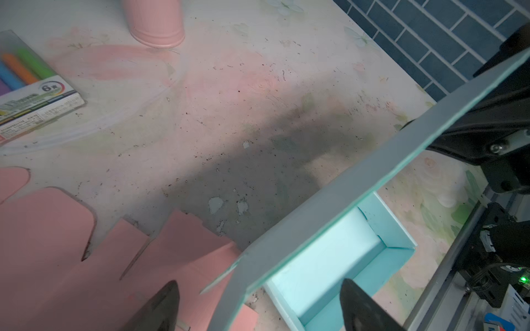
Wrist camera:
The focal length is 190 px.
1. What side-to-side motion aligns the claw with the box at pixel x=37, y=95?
26.1 centimeters to the left
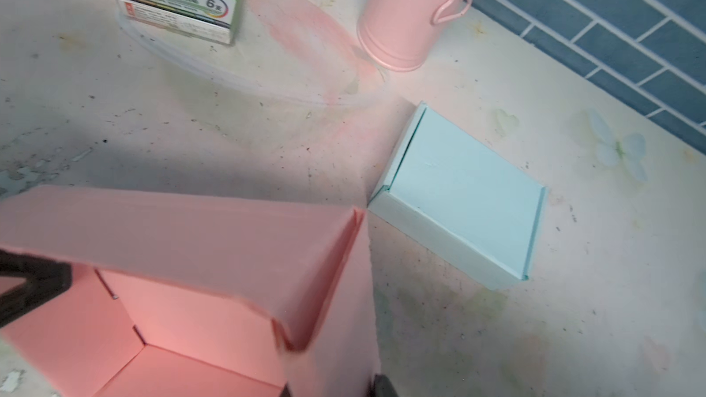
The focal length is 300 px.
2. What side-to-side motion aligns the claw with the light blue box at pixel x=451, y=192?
11.0 centimeters to the right
